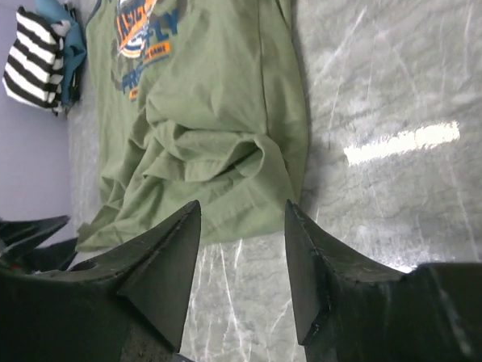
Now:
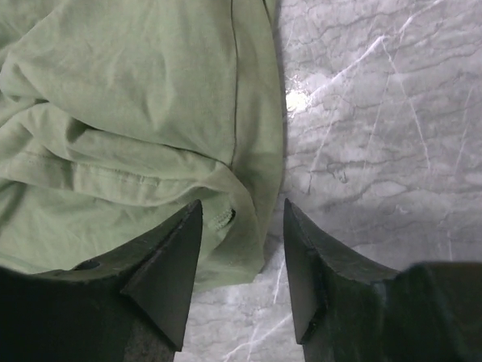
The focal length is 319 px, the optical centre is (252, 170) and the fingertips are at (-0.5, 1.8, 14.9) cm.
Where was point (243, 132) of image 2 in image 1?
[272, 107]
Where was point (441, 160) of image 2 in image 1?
[427, 91]
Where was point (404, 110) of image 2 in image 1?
[391, 58]
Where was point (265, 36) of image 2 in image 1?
[283, 37]
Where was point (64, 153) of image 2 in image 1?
[176, 152]
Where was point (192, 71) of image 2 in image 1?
[232, 71]
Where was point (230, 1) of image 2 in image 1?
[257, 21]
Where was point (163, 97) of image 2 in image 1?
[218, 94]
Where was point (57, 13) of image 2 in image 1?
[171, 64]
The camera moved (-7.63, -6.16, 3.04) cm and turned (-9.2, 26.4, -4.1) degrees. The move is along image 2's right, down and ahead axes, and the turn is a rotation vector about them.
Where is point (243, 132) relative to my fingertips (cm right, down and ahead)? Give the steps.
Match in image 1: (272, 107)
Lens distortion: small
Corrected for the turn = (272, 107) rotated by (9.2, -26.4, 4.1) degrees = (122, 39)
Disparity in x = 122 - 243 = -121 px
Pixels from centre = 122 - 252 = -130 px
Depth = (focal length * move right - pixels from centre * move ahead) / disparity = (319 * (-7.63) - (-130) * 3.04) / (-121) = (-2433.97 - (-395.2)) / (-121) = -2038.77 / (-121) = 16.8 cm
Right of the camera = (x - centre x) * depth / focal length = (243 - 252) * 16.8 / 319 = -0.5 cm
Down from the camera = (y - centre y) * depth / focal length = (132 - 170) * 16.8 / 319 = -2.0 cm
Offset = (right, down, depth) - fingertips = (-0.5, -2.0, 16.8) - (-0.5, 1.8, 14.9) = (0.0, -3.8, 1.9) cm
If I closed now, would that point be between the fingertips? no
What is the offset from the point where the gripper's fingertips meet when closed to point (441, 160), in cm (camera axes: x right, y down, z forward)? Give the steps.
Match in image 1: (427, 91)
Lens distortion: small
Corrected for the turn = (427, 91) rotated by (9.2, -26.4, 4.1) degrees = (275, 55)
Disparity in x = 275 - 441 = -166 px
Pixels from centre = 275 - 252 = 23 px
Depth = (focal length * move right - pixels from centre * move ahead) / disparity = (319 * (-7.63) - 23 * 3.04) / (-166) = (-2433.97 - 69.92) / (-166) = -2503.89 / (-166) = 15.1 cm
Right of the camera = (x - centre x) * depth / focal length = (441 - 252) * 15.1 / 319 = 8.9 cm
Down from the camera = (y - centre y) * depth / focal length = (160 - 170) * 15.1 / 319 = -0.5 cm
Offset = (right, down, depth) - fingertips = (8.9, -0.5, 15.1) - (-0.5, 1.8, 14.9) = (9.4, -2.3, 0.2) cm
If I closed now, would that point be between the fingertips? no
